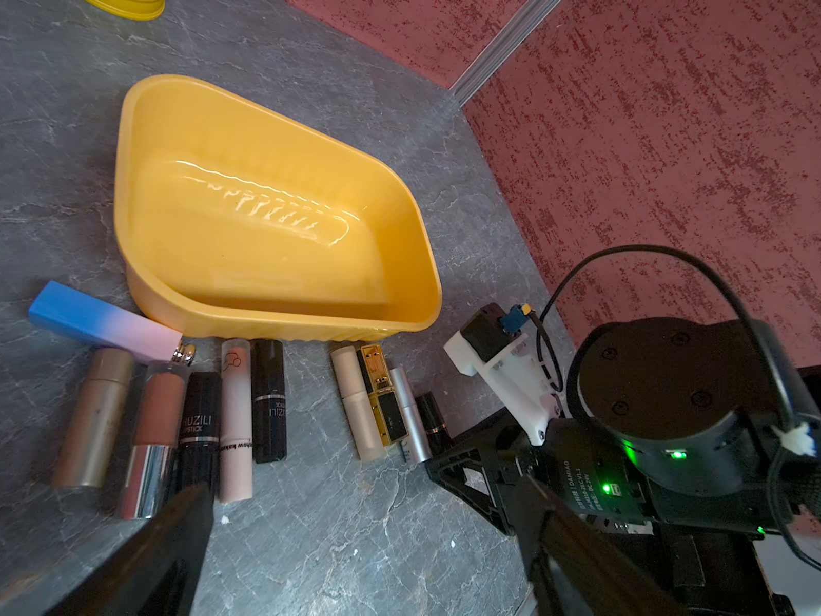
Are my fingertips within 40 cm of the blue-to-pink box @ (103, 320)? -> yes
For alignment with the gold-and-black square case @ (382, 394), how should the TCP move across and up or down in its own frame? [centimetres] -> It's 1.6 cm right and 10.1 cm down in the gripper's frame.
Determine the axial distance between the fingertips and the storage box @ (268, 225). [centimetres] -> It's 24.0 cm.
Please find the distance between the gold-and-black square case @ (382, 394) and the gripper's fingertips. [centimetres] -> 19.1 cm in a straight line.
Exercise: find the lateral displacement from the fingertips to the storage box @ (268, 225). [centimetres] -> Estimate: 8.3 cm left.
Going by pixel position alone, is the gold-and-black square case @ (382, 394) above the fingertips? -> Yes.
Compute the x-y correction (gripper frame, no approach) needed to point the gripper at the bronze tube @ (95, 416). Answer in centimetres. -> In the gripper frame, pointing the fingers straight at the bronze tube @ (95, 416) calls for a shift of 13.4 cm left and 3.7 cm down.
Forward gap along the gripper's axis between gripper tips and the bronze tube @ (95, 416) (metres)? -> 0.069 m.
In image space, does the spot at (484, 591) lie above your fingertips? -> No.
